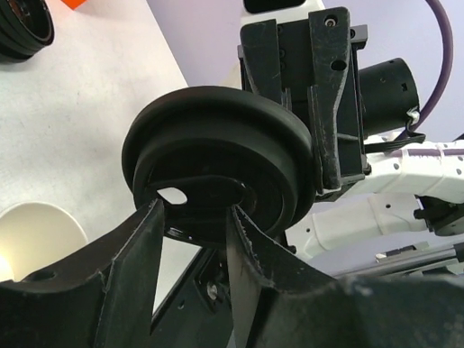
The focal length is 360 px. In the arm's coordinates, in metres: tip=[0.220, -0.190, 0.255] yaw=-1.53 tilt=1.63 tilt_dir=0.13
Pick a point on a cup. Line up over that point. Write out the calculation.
Cup: pixel (31, 235)
Where the gripper would land: (193, 210)
Error right in the image: about 0.028 m, ignoring height (the point only appears left of the landing spot because of the viewpoint)
Error up in the image: about 0.074 m, ignoring height (the point only appears below the landing spot because of the viewpoint)
Image right, in the arm's axes = (cos(yaw), sin(yaw)) = (cos(-1.53), sin(-1.53)) = (0.041, -0.999)
Image up, in the arm's axes = (-sin(yaw), cos(yaw)) = (0.999, 0.041)
Move = error right * image right + error up * image up = 0.028 * (0.041, -0.999) + 0.074 * (0.999, 0.041) = (0.075, -0.025) m
Target = tip + move = (0.220, -0.190) + (0.075, -0.025) = (0.295, -0.215) m
Length of the move = sqrt(0.075^2 + (-0.025)^2) = 0.079 m
Lined up before moving (within 0.02 m)? 0.079 >= 0.02, so no
